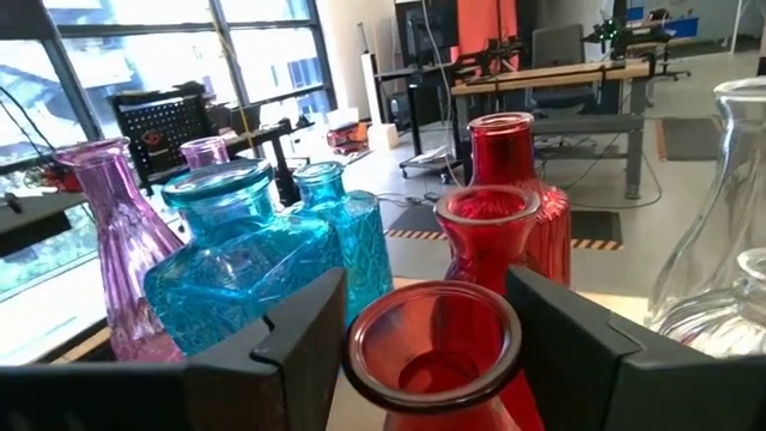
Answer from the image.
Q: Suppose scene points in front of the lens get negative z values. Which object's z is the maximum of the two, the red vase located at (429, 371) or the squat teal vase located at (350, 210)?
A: the red vase
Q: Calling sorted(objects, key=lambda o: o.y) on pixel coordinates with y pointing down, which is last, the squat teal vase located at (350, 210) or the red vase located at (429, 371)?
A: the red vase
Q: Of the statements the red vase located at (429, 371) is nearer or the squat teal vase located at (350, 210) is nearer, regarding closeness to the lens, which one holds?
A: the red vase is nearer
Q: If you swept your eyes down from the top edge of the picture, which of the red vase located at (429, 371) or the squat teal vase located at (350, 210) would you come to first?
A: the squat teal vase
